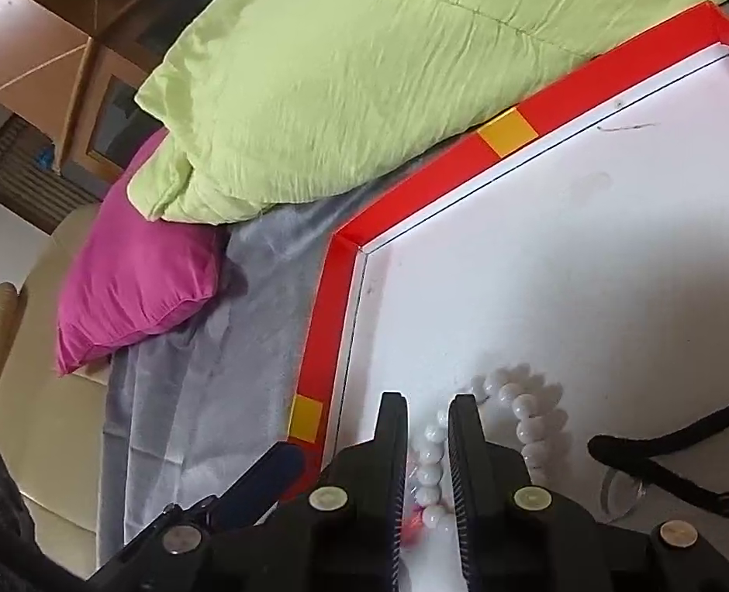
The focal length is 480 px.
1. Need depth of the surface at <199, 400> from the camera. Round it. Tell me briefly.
The camera is separated from the surface at <199, 400> by 54 cm.
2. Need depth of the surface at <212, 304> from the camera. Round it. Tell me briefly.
The camera is separated from the surface at <212, 304> by 65 cm.
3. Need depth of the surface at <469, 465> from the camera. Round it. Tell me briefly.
The camera is separated from the surface at <469, 465> by 9 cm.
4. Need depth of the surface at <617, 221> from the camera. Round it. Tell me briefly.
The camera is separated from the surface at <617, 221> by 17 cm.
